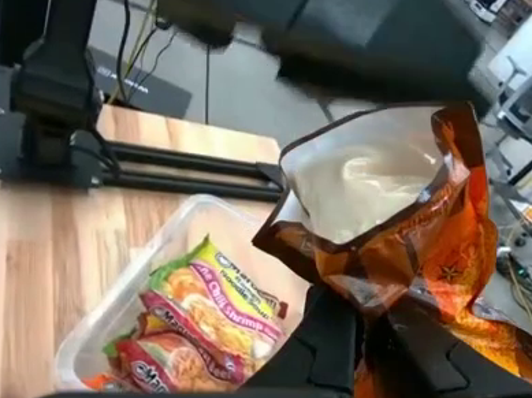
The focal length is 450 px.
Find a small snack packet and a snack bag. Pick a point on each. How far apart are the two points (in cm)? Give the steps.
Small snack packet: at (162, 363), depth ~ 36.1 cm
Snack bag: at (201, 294), depth ~ 42.6 cm
Gap in the image plane ~ 4.9 cm
Depth gap = 42.6 - 36.1 = 6.5 cm
Straight-line distance = sqrt(gap in the image plane**2 + depth gap**2) = sqrt(4.9**2 + 6.5**2) = 8.1 cm
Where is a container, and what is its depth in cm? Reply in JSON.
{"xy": [207, 216], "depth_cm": 49.8}
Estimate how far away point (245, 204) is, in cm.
75.0
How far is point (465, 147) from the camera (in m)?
0.10
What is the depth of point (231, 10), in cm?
10.1
